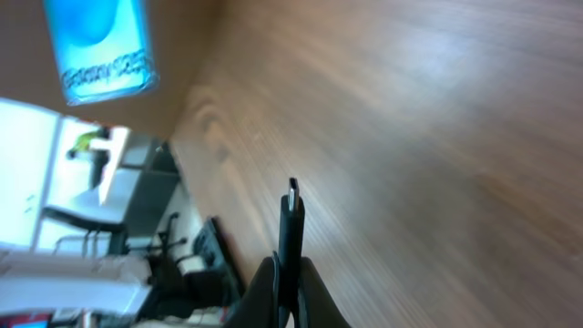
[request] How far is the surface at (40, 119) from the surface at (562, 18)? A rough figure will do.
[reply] 2.81 m
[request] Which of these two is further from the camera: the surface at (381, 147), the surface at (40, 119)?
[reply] the surface at (40, 119)
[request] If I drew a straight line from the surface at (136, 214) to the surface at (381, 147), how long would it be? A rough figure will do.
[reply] 3.28 m
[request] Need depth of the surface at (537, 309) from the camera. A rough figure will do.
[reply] 0.22 m
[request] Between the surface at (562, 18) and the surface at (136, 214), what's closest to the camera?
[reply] the surface at (562, 18)
